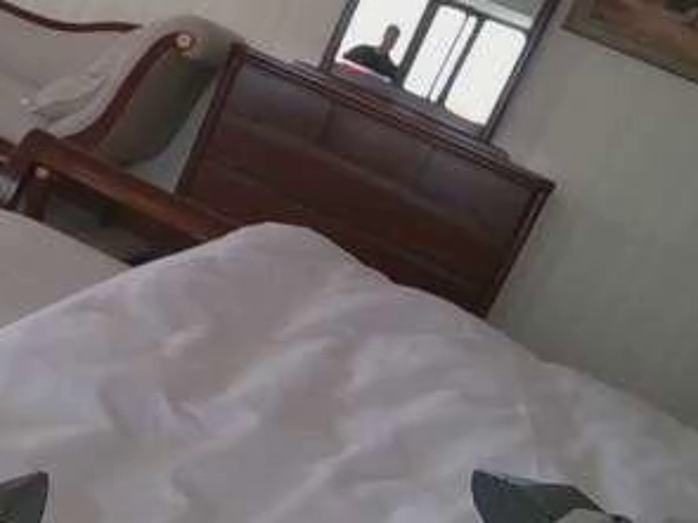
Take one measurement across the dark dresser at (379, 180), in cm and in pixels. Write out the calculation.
Physical size: about 110.9 cm
Edge pixels: (206, 115), (525, 235)
Size in the image = sqrt((525 - 206)^2 + (235 - 115)^2) = 341 px
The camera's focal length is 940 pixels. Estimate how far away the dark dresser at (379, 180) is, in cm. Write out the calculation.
Depth = focal length * physical size / size in the image = 940 * 110.9 / 341 = 305.7 cm
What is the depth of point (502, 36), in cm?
328.5
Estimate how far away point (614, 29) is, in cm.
321.2
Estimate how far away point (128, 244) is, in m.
3.36
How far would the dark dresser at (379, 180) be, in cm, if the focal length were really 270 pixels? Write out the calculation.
Depth = focal length * physical size / size in the image = 270 * 110.9 / 341 = 87.8 cm
